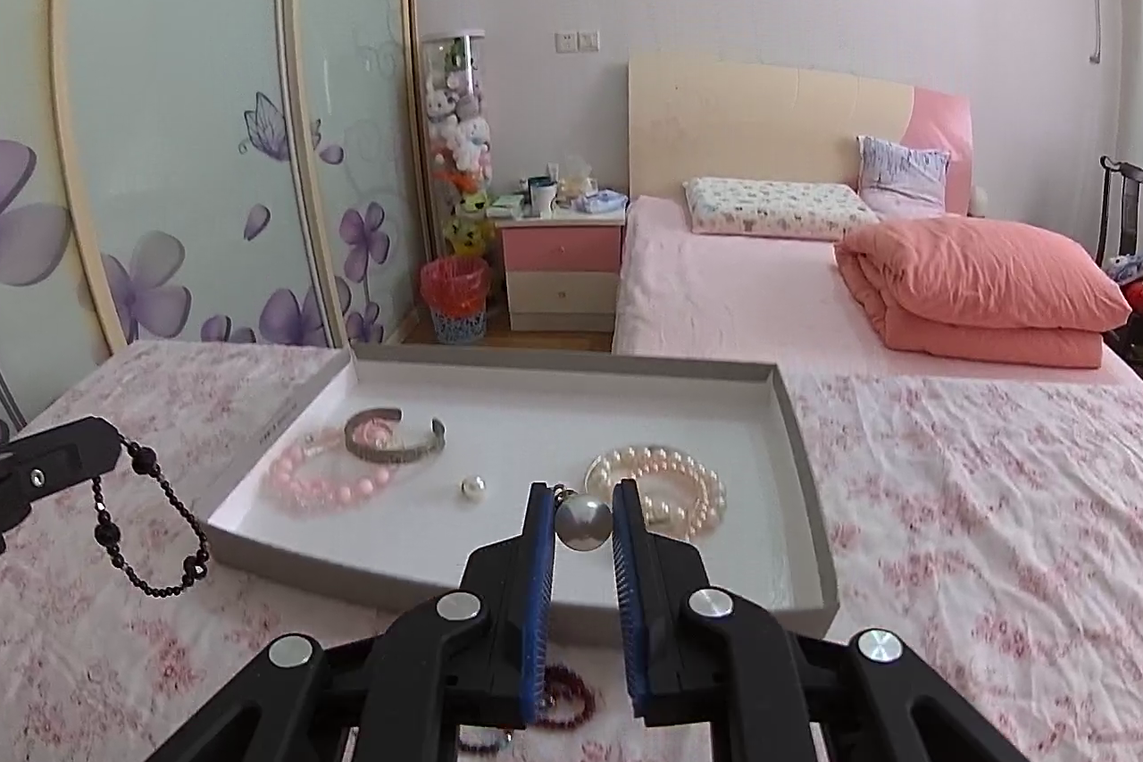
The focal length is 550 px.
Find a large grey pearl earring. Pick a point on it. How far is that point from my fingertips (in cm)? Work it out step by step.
Where the fingertips would meet: at (588, 512), depth ≈ 12.9 cm
Large grey pearl earring: at (582, 521), depth ≈ 11.7 cm
Ahead = object depth - fingertip depth = 11.7 - 12.9 = -1.2 cm
Right of the fingertips ≈ -0.1 cm
Down from the fingertips ≈ -0.1 cm
Total distance = √(ahead² + right² + down²) = √((-1.2)² + (-0.1)² + (-0.1)²) = 1.2 cm
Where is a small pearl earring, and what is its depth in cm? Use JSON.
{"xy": [473, 487], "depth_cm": 30.2}
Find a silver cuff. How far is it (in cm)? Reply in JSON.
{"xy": [392, 446], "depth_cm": 33.6}
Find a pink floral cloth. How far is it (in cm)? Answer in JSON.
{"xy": [1030, 539], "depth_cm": 23.5}
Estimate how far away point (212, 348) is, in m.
0.488
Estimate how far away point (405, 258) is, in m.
2.124
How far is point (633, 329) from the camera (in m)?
1.187
